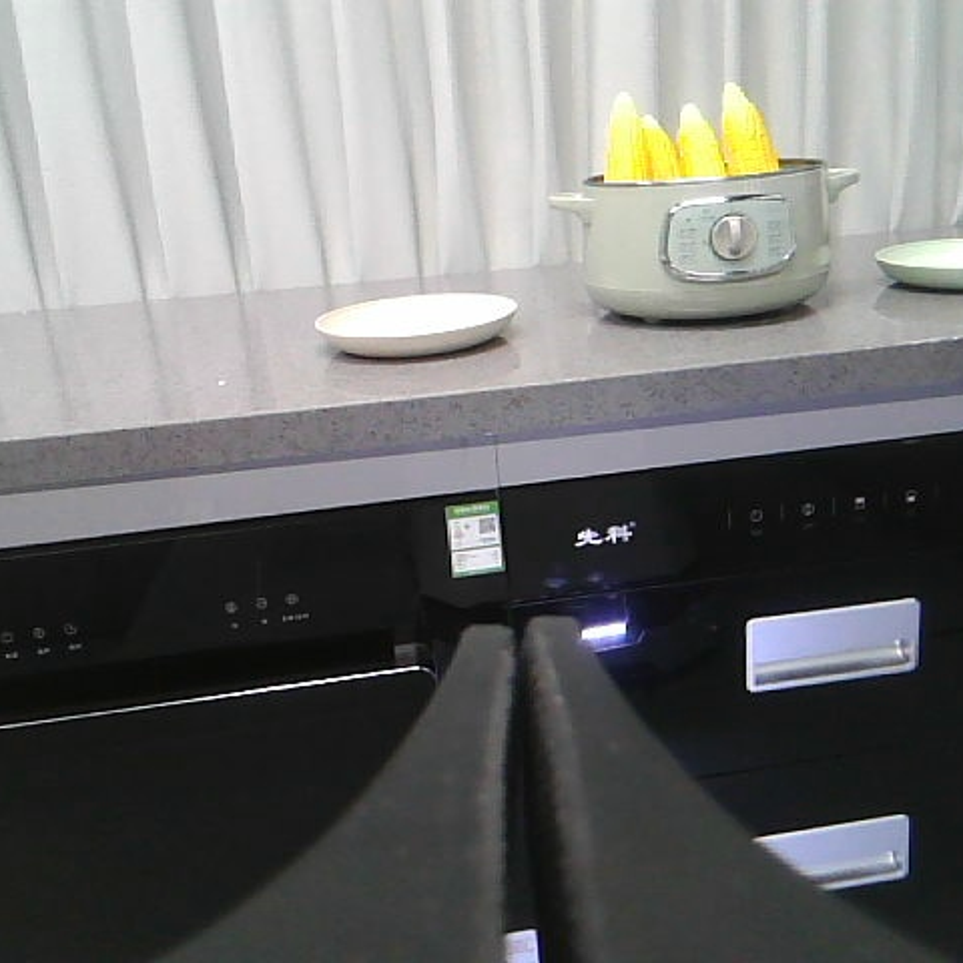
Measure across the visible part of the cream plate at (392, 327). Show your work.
Real size: about 17.4 cm
Opposite edges: (324, 334), (510, 317)
Size in pixels = sqrt((510 - 324)^2 + (334 - 317)^2) = 187 px
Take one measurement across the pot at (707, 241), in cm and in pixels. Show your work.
Real size: about 12.8 cm
Opposite edges: (702, 179), (714, 317)
Size in pixels = sqrt((714 - 702)^2 + (317 - 179)^2) = 139 px
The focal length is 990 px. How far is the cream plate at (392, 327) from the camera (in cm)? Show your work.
Depth = focal length * real size / size in pixels = 990 * 17.4 / 187 = 92.1 cm
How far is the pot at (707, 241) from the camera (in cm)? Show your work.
Depth = focal length * real size / size in pixels = 990 * 12.8 / 139 = 91.2 cm
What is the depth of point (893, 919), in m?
1.019
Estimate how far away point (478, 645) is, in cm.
11.0
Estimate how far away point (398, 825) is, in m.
0.070
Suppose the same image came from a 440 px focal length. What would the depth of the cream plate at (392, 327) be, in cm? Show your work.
Depth = focal length * real size / size in pixels = 440 * 17.4 / 187 = 40.9 cm
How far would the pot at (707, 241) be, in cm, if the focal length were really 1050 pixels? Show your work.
Depth = focal length * real size / size in pixels = 1050 * 12.8 / 139 = 96.7 cm
